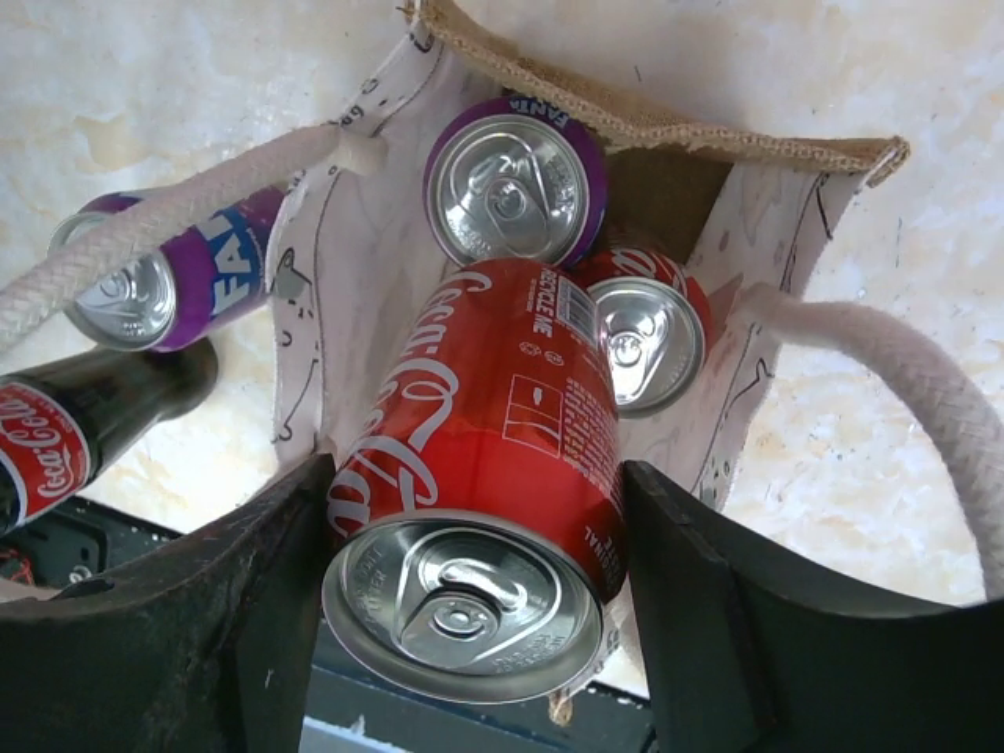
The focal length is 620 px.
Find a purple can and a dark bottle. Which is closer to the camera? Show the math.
Purple can: at (513, 187), depth: about 20.2 cm
Dark bottle: at (74, 411), depth: about 26.5 cm
Depths: 20.2 < 26.5
Closer to the camera: purple can
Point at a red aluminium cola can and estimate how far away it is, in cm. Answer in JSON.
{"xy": [476, 493], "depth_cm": 10.7}
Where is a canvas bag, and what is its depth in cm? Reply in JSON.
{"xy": [758, 203], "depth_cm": 23.2}
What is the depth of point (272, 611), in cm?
9.1
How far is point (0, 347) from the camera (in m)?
0.125
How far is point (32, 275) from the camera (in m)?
0.126
